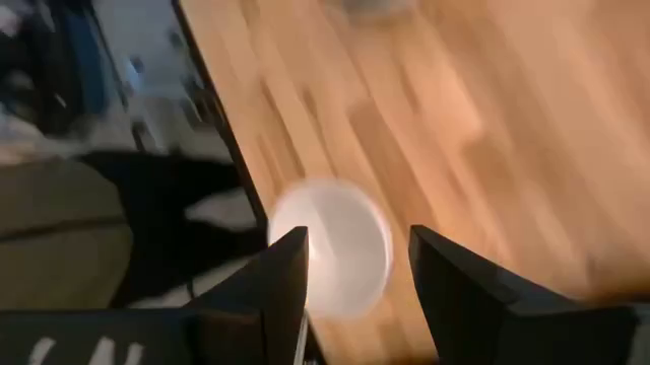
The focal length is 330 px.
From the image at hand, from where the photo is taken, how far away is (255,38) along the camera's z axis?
47.9 centimetres

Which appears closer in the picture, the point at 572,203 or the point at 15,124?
the point at 572,203

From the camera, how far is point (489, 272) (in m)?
0.071

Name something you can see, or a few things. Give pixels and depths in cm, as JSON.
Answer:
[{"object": "pale bowl", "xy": [340, 243], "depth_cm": 41.1}]

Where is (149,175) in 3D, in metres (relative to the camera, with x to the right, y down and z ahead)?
(-0.436, -0.020, 0.790)

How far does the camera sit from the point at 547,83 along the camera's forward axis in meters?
0.304

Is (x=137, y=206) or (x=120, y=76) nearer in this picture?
(x=137, y=206)

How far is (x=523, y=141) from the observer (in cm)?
31.8

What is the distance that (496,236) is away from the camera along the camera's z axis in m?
0.338

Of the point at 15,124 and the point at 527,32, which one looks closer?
the point at 527,32

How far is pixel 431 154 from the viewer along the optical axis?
1.196 feet

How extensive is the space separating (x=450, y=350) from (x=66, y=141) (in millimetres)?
1910

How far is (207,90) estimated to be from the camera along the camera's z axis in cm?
53.2

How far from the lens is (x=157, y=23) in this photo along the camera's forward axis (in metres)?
1.933

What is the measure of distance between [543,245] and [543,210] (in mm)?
35

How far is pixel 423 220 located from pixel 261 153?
253 millimetres

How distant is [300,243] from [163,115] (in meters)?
2.172

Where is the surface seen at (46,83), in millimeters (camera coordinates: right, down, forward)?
(-1253, -443, 1436)
